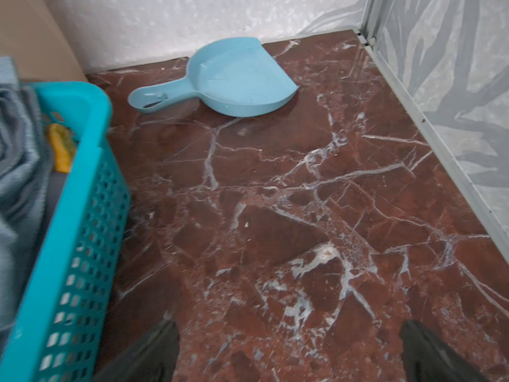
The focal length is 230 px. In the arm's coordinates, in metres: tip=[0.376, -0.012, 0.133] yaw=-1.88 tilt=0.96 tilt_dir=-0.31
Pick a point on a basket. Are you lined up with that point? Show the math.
Basket: pixel (68, 238)
Where the gripper would land if lowered straight down: (290, 329)
Offset right in the image ≈ -0.132 m
Offset up in the image ≈ 0.044 m
Image right, in the arm's axes = (cos(yaw), sin(yaw)) = (cos(-1.88), sin(-1.88)) = (-0.304, -0.953)
Image up, in the arm's axes = (-sin(yaw), cos(yaw)) = (0.953, -0.304)
Move = offset right * image right + offset up * image up = -0.132 * (-0.304, -0.953) + 0.044 * (0.953, -0.304) = (0.082, 0.112) m
New position = tip + move = (0.376, -0.012) + (0.082, 0.112) = (0.458, 0.100) m
Distance to move = sqrt(0.082^2 + 0.112^2) = 0.139 m
Lined up (within 0.02 m)? 0.139 >= 0.02, so no
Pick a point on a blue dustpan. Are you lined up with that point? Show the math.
Blue dustpan: pixel (232, 83)
Where the gripper would land if lowered straight down: (290, 329)
Offset right in the image ≈ -0.084 m
Offset up in the image ≈ 0.288 m
Image right, in the arm's axes = (cos(yaw), sin(yaw)) = (cos(-1.88), sin(-1.88)) = (-0.304, -0.953)
Image up, in the arm's axes = (-sin(yaw), cos(yaw)) = (0.953, -0.304)
Move = offset right * image right + offset up * image up = -0.084 * (-0.304, -0.953) + 0.288 * (0.953, -0.304) = (0.300, -0.007) m
New position = tip + move = (0.376, -0.012) + (0.300, -0.007) = (0.676, -0.019) m
Distance to move = sqrt(0.300^2 + (-0.007)^2) = 0.300 m
Lined up (within 0.02 m)? 0.300 >= 0.02, so no
